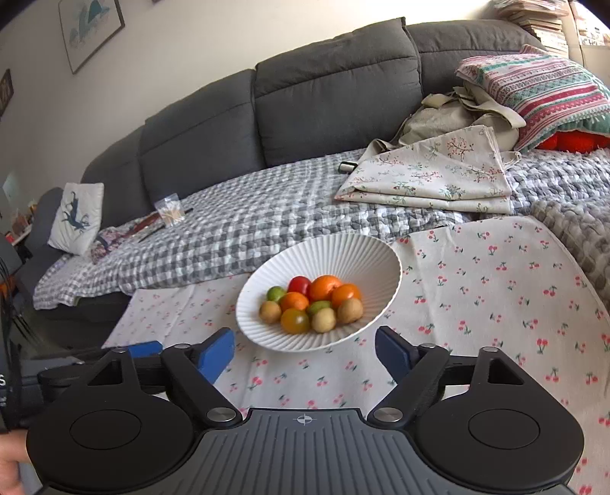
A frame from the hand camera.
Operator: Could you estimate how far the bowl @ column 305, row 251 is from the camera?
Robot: It's roughly 44 cm from the lens.
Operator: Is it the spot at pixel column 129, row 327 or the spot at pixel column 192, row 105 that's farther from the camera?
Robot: The spot at pixel column 192, row 105 is the farther one.
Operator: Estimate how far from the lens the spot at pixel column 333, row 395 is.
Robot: It's about 26 cm away.
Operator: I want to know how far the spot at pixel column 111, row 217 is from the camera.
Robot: The depth is 113 cm.
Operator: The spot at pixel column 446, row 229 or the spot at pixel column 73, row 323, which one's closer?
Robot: The nearer one is the spot at pixel column 446, row 229.
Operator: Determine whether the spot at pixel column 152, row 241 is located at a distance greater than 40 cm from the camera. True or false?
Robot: True.
